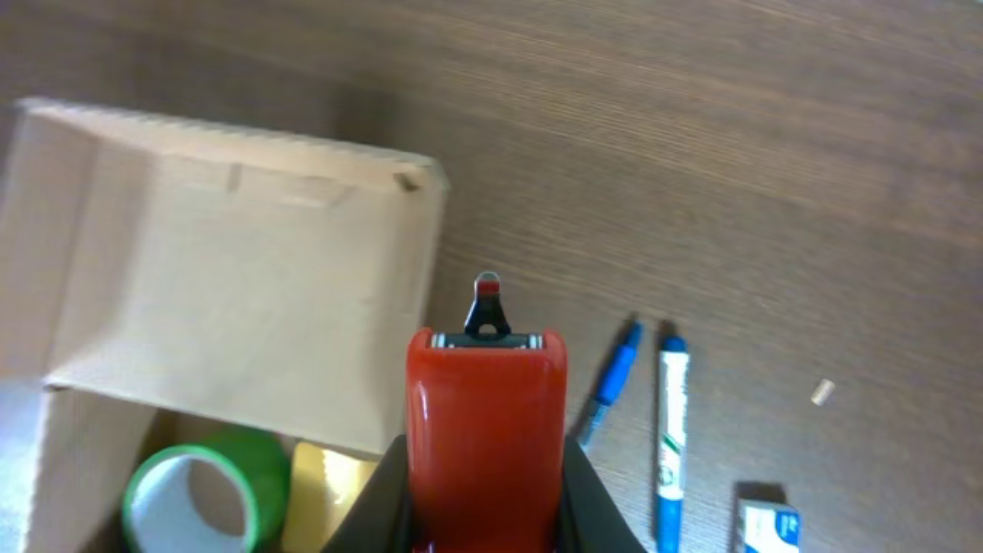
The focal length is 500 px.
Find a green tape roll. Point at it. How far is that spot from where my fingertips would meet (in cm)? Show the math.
Where the fingertips would meet: at (486, 458), depth: about 9.5 cm
Green tape roll: at (165, 524), depth: about 32.9 cm
Ahead = object depth - fingertip depth = 32.9 - 9.5 = 23.4 cm
Right of the fingertips: about -21.5 cm
Down from the fingertips: about 13.2 cm
Total distance = sqrt(ahead^2 + right^2 + down^2) = sqrt(23.4^2 + (-21.5)^2 + 13.2^2) = 34.4 cm
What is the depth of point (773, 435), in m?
0.319
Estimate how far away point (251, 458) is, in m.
0.315
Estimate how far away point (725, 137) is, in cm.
32.2
